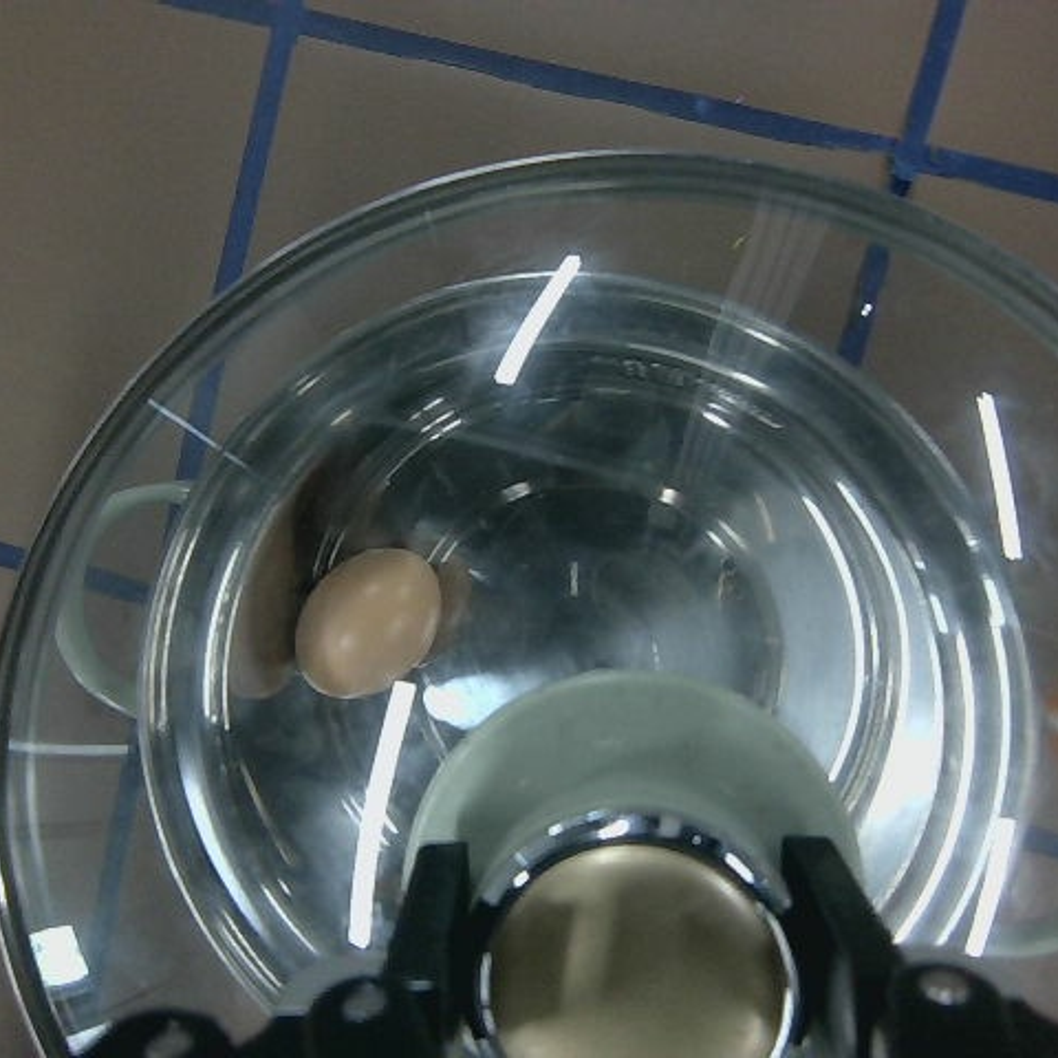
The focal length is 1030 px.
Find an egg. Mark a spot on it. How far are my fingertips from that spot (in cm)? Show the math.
Where the fingertips would meet: at (622, 898), depth ~ 16.0 cm
Egg: at (369, 622), depth ~ 29.3 cm
Forward = object depth - fingertip depth = 29.3 - 16.0 = 13.3 cm
Right of the fingertips ~ -6.3 cm
Down from the fingertips ~ -3.1 cm
Total distance = sqrt(forward**2 + right**2 + down**2) = sqrt(13.3**2 + (-6.3)**2 + (-3.1)**2) = 15.0 cm
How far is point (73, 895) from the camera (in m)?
0.211
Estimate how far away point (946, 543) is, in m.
0.256
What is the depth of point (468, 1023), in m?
0.135
